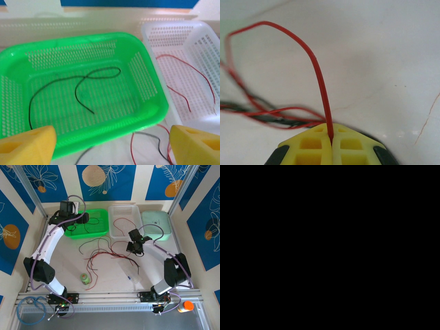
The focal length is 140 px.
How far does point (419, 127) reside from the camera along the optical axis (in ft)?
0.487

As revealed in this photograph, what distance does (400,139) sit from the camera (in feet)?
0.509

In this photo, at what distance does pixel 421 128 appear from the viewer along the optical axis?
14.8 cm

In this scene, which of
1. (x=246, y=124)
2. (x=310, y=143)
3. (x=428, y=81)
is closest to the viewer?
(x=310, y=143)

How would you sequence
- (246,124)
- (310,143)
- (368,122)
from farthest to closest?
(246,124) → (368,122) → (310,143)

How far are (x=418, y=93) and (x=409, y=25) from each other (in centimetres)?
7.1

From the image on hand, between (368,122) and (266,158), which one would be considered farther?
(266,158)

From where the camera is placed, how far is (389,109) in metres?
0.153

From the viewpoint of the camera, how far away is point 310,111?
17.6cm

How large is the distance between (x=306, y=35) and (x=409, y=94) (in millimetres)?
136

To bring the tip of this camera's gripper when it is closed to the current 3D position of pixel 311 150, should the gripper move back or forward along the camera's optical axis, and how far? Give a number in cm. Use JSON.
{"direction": "back", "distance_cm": 3.4}

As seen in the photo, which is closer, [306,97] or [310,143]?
[310,143]

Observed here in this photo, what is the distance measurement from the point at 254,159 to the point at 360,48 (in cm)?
22.8

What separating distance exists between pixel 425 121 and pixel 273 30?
0.684 ft

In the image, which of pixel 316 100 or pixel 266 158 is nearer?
pixel 316 100

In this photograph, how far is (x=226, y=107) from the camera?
0.673ft

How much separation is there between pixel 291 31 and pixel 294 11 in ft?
0.077

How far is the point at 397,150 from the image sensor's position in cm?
15.8

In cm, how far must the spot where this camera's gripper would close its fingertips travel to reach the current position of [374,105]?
8.1

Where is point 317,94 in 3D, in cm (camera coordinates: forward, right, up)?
(17.1, -1.5, -1.6)

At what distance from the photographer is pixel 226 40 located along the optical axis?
0.190 metres

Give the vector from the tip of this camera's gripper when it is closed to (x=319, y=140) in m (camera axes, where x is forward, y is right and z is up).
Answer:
(-0.023, -0.006, 0.003)

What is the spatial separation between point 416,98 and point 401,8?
0.096 meters

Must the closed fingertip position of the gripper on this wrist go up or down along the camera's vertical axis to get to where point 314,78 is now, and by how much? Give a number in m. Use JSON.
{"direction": "up", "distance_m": 0.038}

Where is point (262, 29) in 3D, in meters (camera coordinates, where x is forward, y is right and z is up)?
(0.174, -0.087, 0.069)

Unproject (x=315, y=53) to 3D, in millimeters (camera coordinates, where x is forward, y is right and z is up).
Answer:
(163, -16, 35)

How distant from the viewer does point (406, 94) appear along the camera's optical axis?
0.481 feet
